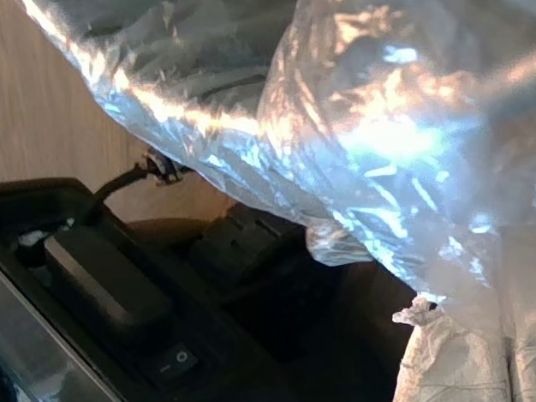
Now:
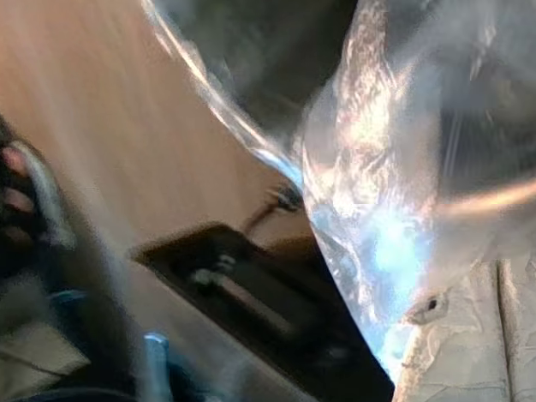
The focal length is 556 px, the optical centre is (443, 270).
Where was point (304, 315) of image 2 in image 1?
[149, 304]
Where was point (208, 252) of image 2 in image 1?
[48, 210]
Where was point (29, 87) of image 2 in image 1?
out of view
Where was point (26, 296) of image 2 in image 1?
out of view
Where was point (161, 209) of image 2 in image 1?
[25, 159]
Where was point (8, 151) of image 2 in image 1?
out of view
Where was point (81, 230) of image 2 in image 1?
out of view
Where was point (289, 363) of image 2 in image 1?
[114, 362]
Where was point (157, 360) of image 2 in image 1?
out of view
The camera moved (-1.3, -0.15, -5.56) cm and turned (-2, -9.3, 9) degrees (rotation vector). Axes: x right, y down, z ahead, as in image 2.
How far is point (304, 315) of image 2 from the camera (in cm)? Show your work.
Match in image 1: (149, 304)
Lens distortion: small
With the camera's turn undone = (149, 304) rotated by (2, 9.3, -9) degrees = (263, 319)
Shift in x = 263 - 304 = -41 px
Pixels from centre = 263 - 443 = -180 px
Depth = (focal length * move right - pixels from centre * move ahead) / shift = (556 * (-1.3) - (-180) * (-5.56)) / (-41) = (-722.8 - 1000.8) / (-41) = -1723.6 / (-41) = 42.0 cm
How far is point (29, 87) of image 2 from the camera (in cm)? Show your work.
Match in image 1: out of view, so can't triangulate
Estimated depth: about 112.9 cm
